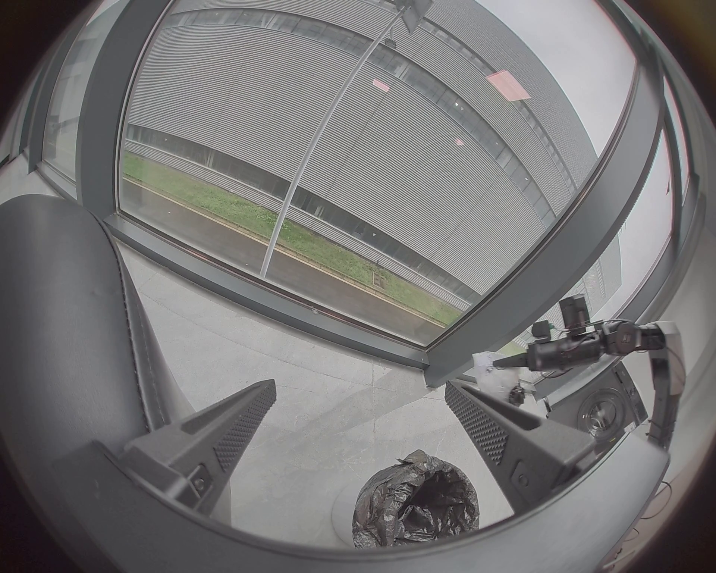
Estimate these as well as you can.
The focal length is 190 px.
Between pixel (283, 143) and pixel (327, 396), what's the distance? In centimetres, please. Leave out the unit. 57.4
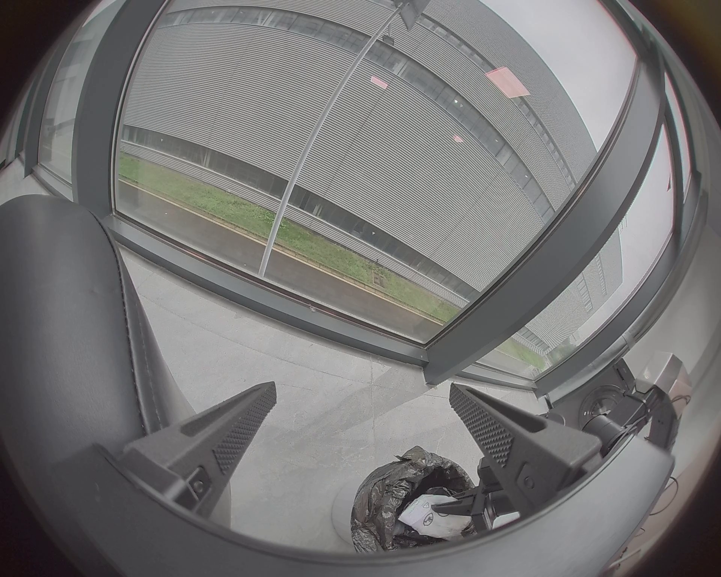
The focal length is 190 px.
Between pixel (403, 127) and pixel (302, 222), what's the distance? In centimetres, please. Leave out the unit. 30.4
